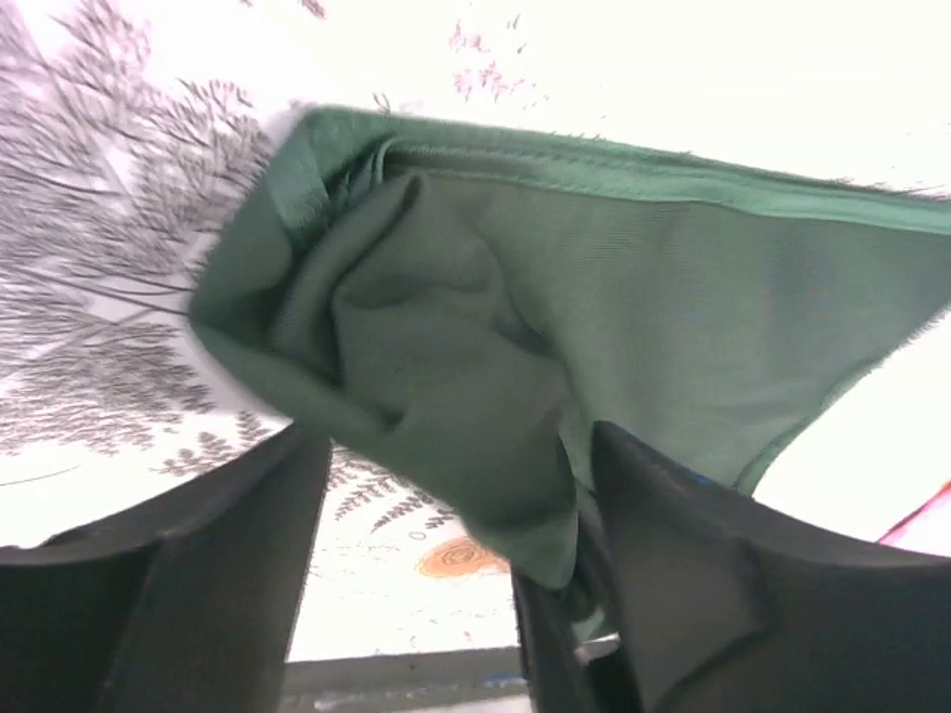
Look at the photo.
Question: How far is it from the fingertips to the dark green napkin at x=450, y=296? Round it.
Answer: The dark green napkin at x=450, y=296 is 4 centimeters away.

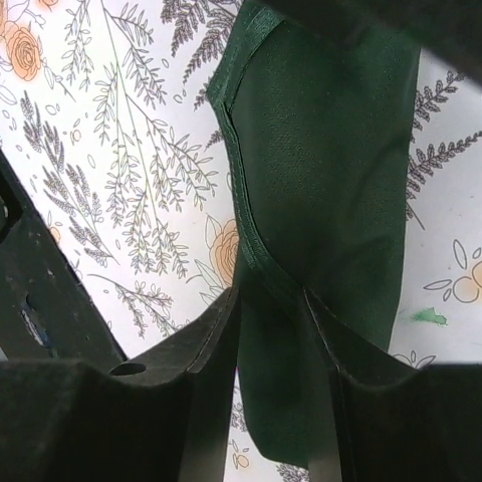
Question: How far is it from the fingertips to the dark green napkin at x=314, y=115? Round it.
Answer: The dark green napkin at x=314, y=115 is 7 centimeters away.

